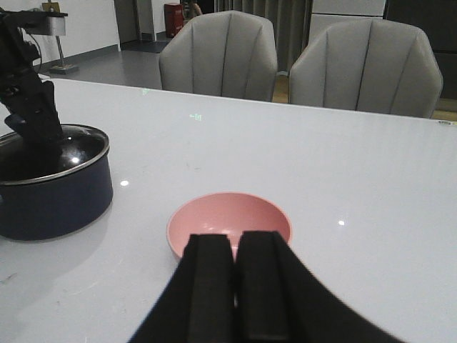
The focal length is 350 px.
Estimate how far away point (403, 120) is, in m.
0.816
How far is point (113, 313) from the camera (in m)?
0.352
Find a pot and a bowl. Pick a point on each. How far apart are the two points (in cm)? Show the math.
Pot: at (56, 187), depth ≈ 41.2 cm
Bowl: at (229, 214), depth ≈ 44.1 cm
Difference across the image ≈ 20.5 cm
Depth difference = 44.1 - 41.2 = 2.9 cm
Total distance = √(difference across the image² + depth difference²) = √(20.5² + 2.9²) = 20.7 cm
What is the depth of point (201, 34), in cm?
140.0
